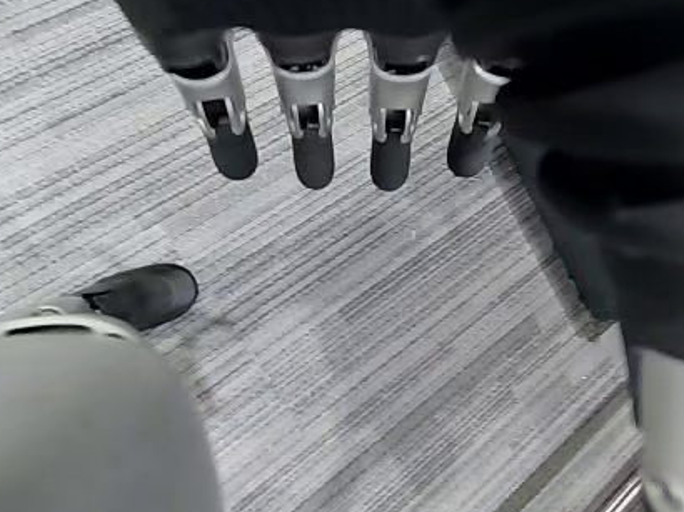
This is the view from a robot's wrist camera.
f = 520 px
Tell me: the spot at 454,27 or the spot at 401,302, which is nearer the camera? spot at 454,27
Which object has the greater depth, the spot at 152,289 or the spot at 409,407? spot at 409,407
Which object has the greater depth, the spot at 521,451 or the spot at 254,369? spot at 521,451
Estimate the distance from the camera to the spot at 514,309. Answer in cm. Roughly is fine. Just the number. 77
Distance, the spot at 514,309 to the spot at 152,289? Answer in cm. Roughly is fine. Just the number. 50
